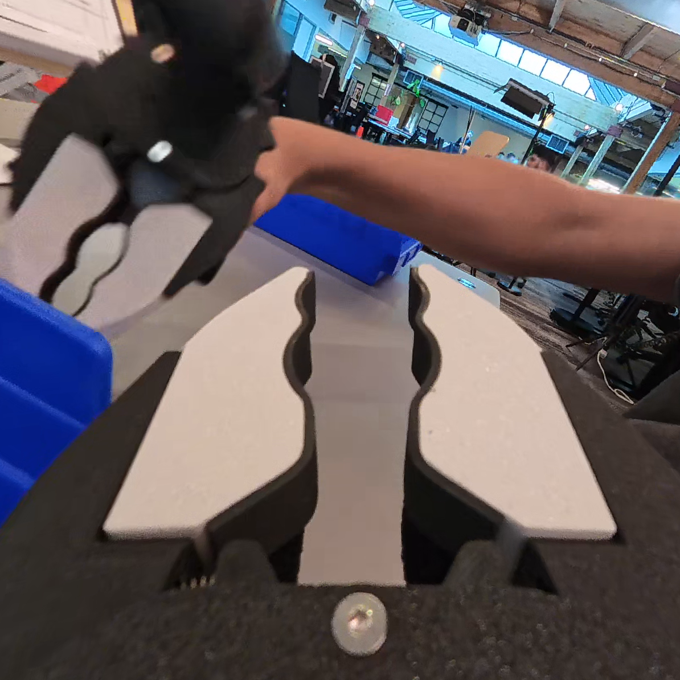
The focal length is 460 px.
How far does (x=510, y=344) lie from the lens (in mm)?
93

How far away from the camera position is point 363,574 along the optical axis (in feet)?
0.723

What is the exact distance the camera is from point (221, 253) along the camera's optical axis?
0.212 metres

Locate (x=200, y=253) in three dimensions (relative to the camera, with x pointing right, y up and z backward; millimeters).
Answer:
(-62, 41, -209)

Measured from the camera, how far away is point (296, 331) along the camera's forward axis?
0.100m

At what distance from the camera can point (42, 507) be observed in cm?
6.9

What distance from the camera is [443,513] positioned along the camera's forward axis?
71mm

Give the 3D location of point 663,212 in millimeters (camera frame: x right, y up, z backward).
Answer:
(269, 108, -353)

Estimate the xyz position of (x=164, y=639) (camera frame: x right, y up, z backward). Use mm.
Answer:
(-18, -30, -52)

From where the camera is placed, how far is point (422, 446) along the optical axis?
74mm

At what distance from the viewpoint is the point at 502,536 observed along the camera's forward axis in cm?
6.4

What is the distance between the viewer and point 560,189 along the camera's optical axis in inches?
14.10
